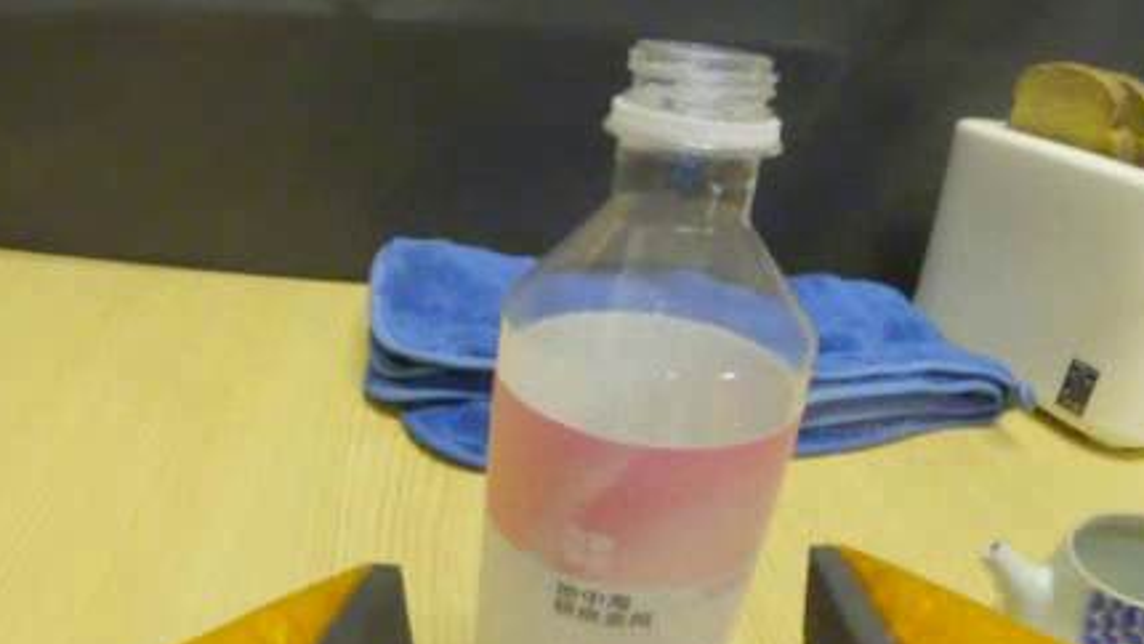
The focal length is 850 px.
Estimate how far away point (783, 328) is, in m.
0.144
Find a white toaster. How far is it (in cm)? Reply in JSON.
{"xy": [1100, 272], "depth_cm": 40.0}
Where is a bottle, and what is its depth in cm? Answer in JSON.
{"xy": [650, 365], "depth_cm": 13.6}
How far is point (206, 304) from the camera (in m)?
0.475
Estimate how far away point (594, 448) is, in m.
0.137
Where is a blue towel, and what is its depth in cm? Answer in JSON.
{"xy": [897, 384], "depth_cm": 41.7}
